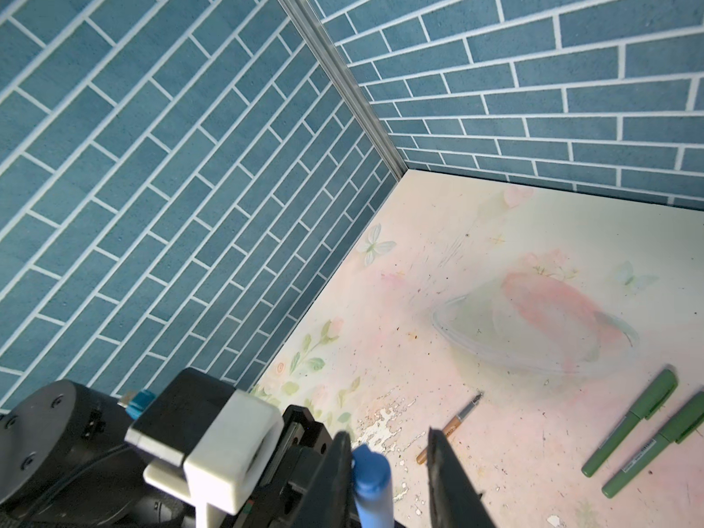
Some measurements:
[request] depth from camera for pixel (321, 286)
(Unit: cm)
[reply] 80.1 centimetres
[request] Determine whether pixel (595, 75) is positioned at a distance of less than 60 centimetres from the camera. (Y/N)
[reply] Y
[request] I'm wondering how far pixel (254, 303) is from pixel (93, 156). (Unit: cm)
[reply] 35.8 centimetres
